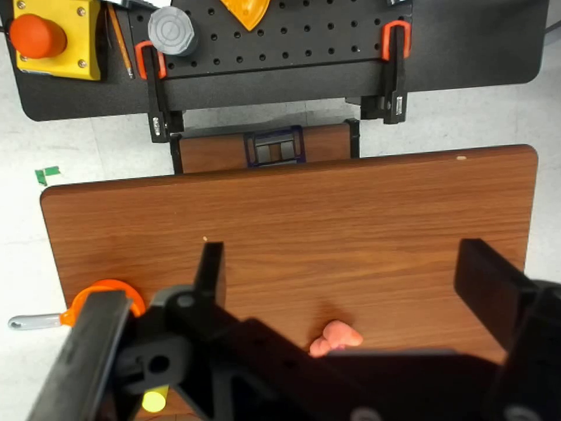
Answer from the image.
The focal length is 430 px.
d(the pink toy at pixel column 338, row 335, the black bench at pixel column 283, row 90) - 32 cm
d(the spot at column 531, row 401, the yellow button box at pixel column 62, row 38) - 47 cm
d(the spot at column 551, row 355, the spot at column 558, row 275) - 168 cm
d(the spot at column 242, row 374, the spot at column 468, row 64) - 52 cm
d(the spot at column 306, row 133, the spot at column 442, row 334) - 55 cm
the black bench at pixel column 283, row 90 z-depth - 50 cm
